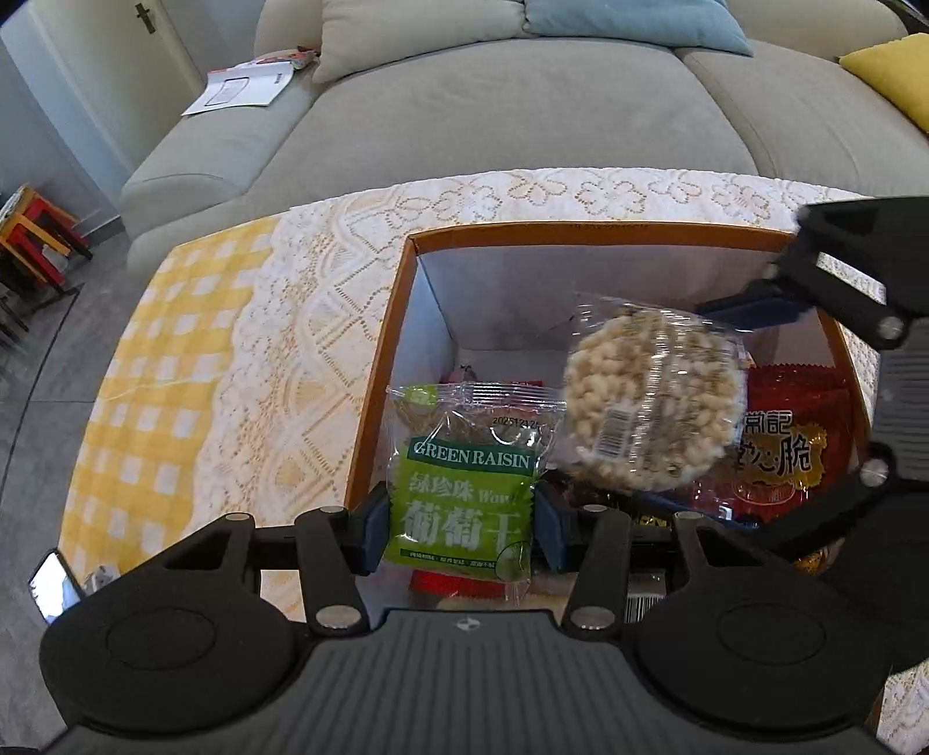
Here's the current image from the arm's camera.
* **width of the green raisin bag seen at 472,446 in scene:** 46mm
* **depth of the green raisin bag seen at 472,446:** 140mm
